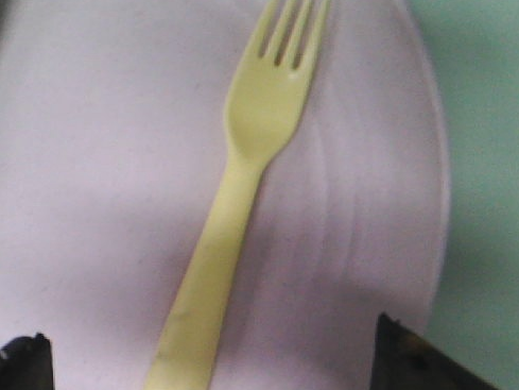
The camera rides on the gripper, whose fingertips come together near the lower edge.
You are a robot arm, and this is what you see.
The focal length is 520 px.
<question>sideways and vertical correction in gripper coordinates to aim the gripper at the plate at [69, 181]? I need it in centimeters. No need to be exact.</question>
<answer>left by 5cm, up by 2cm</answer>
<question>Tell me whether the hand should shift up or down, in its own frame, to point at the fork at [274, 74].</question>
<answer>up</answer>
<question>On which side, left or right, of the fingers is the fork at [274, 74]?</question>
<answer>right</answer>
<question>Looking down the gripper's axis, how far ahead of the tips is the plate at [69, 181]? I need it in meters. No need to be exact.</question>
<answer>approximately 0.08m</answer>
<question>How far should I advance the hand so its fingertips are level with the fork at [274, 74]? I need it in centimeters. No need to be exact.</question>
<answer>approximately 9cm</answer>
